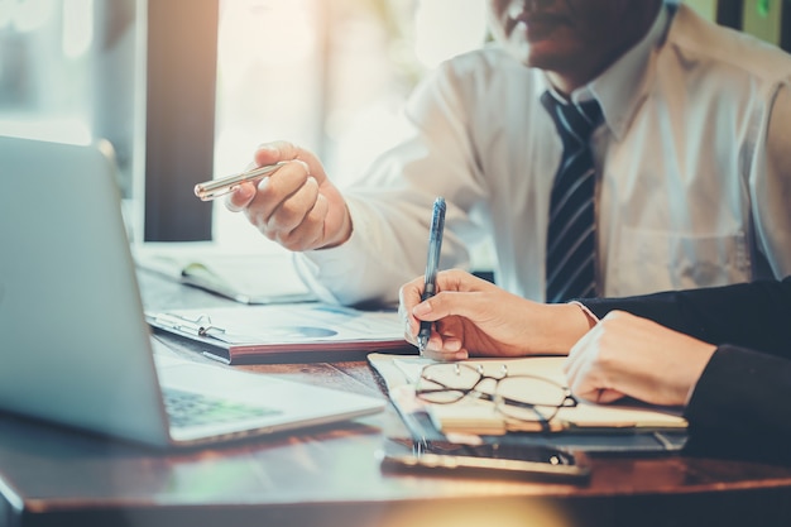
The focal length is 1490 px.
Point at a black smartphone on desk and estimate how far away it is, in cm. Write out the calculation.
Pixel: (484, 460)
Edges: (378, 453), (588, 465)
Size in the image = √((588 - 378)² + (465 - 453)²) = 210 px
Physical size ≈ 14.8 cm
Distance = focal length × physical size / size in the image = 1490 × 14.8 / 210 = 105.0 cm
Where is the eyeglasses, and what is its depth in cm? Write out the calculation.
Pixel: (495, 391)
Edges: (420, 378), (576, 405)
Size in the image = √((576 - 420)² + (405 - 378)²) = 158 px
Physical size ≈ 13.1 cm
Distance = focal length × physical size / size in the image = 1490 × 13.1 / 158 = 123.5 cm
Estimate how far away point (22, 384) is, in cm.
112.4
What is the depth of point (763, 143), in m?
1.861
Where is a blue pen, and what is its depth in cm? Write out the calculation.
Pixel: (432, 266)
Edges: (421, 351), (440, 196)
Size in the image = √((440 - 421)² + (351 - 196)²) = 156 px
Physical size ≈ 14.8 cm
Distance = focal length × physical size / size in the image = 1490 × 14.8 / 156 = 141.4 cm
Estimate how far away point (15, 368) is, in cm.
112.4
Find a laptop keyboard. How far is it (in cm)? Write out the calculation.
Pixel: (207, 408)
Edges: (164, 406), (278, 412)
Size in the image = √((278 - 164)² + (412 - 406)²) = 114 px
Physical size ≈ 8.7 cm
Distance = focal length × physical size / size in the image = 1490 × 8.7 / 114 = 113.7 cm
